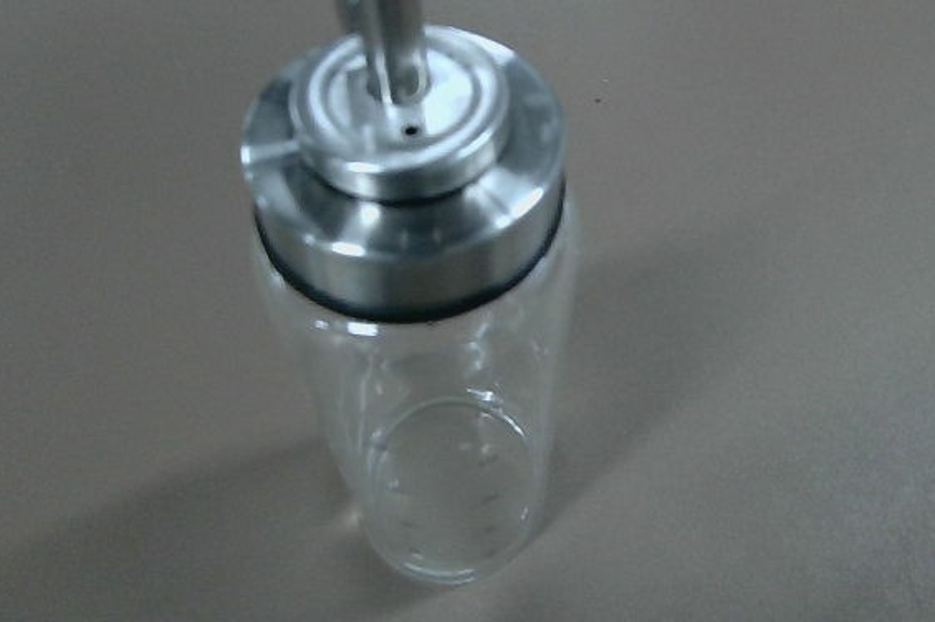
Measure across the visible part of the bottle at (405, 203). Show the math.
Actual size ≈ 4.8 cm
Edge pixels: (255, 221), (564, 185)
Size in pixels = √((564 - 255)² + (221 - 185)²) = 311 px
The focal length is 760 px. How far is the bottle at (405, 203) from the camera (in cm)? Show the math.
Distance from the camera = focal length · actual size / size in pixels = 760 · 4.8 / 311 = 11.7 cm
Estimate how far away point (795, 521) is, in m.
0.243
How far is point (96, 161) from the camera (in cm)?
33.2
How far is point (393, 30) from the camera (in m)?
0.105
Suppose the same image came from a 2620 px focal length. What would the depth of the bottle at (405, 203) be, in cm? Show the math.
Distance from the camera = focal length · actual size / size in pixels = 2620 · 4.8 / 311 = 40.4 cm
